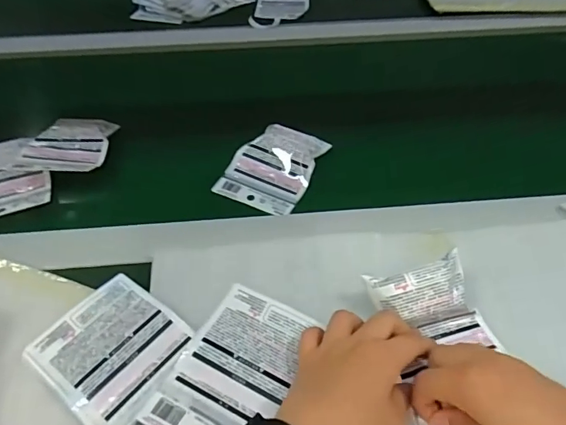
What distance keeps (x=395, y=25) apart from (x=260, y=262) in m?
0.560

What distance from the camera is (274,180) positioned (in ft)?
1.750

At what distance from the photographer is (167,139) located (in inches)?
27.79

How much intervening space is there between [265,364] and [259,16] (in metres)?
0.651

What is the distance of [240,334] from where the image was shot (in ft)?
1.235

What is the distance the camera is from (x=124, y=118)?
67.0 centimetres

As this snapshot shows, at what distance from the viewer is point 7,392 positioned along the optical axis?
1.112 ft

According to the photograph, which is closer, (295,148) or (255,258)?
(255,258)

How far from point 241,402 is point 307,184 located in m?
0.264

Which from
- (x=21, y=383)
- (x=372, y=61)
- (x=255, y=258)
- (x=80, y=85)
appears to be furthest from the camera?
(x=372, y=61)

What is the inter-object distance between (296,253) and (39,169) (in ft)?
1.075

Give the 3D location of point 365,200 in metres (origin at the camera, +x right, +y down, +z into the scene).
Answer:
(0.143, -0.021, 0.782)

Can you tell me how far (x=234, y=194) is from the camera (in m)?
0.524

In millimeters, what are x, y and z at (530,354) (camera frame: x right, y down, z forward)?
(209, 120, 381)

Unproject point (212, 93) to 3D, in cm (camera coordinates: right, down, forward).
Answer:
(-11.4, -19.2, 72.8)

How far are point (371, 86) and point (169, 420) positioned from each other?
631mm

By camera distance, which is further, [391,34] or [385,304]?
[391,34]

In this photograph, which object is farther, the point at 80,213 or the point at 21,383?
the point at 80,213

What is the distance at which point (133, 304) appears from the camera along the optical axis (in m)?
0.396

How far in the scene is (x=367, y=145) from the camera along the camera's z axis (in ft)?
2.580

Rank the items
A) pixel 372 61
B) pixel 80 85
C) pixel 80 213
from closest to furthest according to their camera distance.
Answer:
pixel 80 213 < pixel 80 85 < pixel 372 61

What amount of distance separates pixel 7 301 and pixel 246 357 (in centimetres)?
21.2

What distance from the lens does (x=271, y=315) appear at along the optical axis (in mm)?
392
